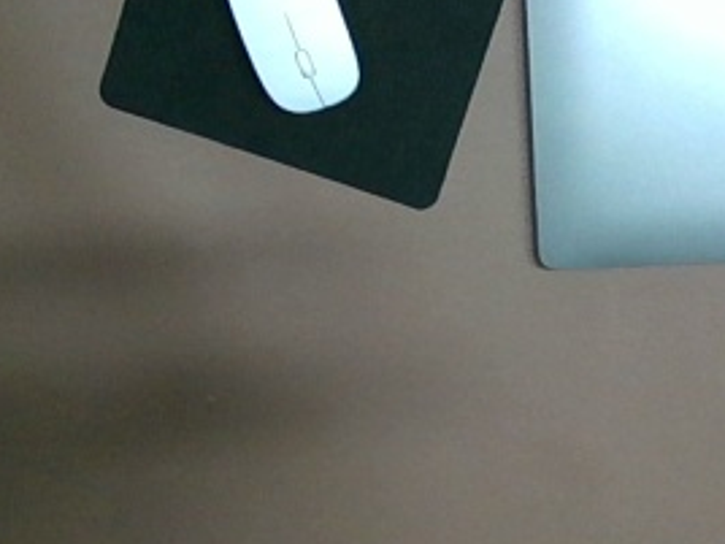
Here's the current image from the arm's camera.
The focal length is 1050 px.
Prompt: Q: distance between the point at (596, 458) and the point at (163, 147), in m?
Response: 0.318

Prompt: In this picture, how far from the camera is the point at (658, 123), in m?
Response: 0.578

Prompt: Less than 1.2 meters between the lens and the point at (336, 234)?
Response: Yes

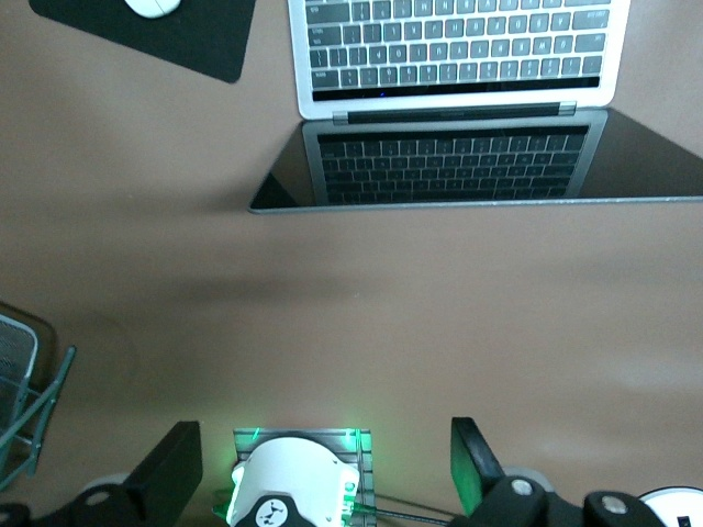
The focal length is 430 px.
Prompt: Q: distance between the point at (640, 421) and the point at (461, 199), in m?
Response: 0.490

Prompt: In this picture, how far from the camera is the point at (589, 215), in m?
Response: 0.450

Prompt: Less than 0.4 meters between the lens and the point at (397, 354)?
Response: No

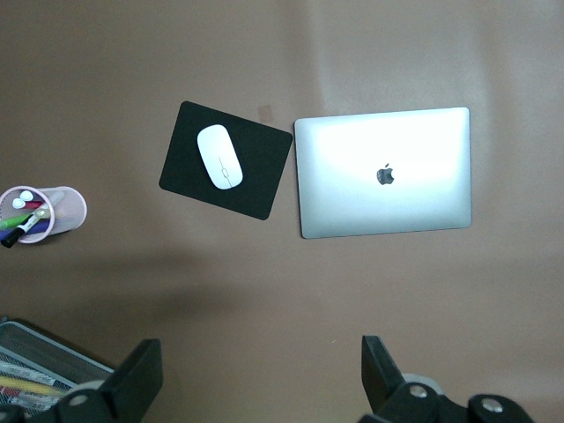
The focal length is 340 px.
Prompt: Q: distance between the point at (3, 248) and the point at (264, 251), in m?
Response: 0.491

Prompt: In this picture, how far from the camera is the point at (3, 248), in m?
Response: 0.634

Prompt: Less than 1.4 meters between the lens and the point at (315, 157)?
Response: Yes

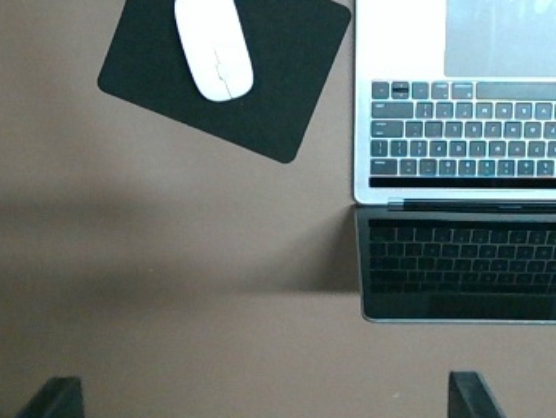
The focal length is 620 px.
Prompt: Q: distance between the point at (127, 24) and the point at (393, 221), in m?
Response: 0.315

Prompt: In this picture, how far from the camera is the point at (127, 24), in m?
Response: 0.591

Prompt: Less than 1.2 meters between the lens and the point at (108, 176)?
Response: Yes

